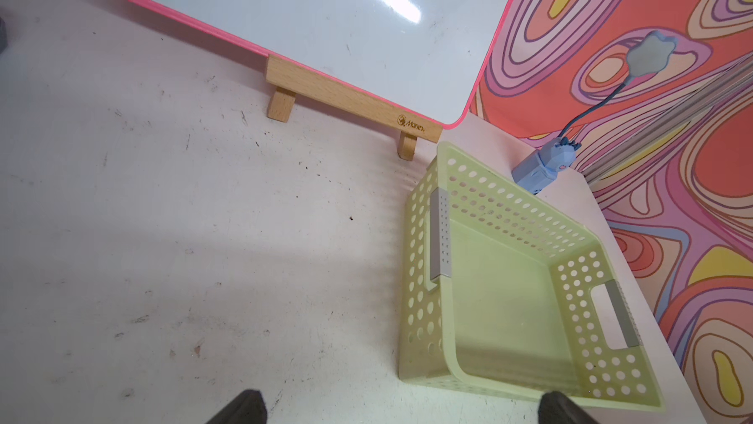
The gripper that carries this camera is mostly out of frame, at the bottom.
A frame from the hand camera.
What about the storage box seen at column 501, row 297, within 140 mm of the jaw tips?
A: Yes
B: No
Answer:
B
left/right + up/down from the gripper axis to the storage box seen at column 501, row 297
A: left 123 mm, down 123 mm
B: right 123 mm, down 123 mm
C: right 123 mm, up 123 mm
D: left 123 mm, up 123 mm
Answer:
B
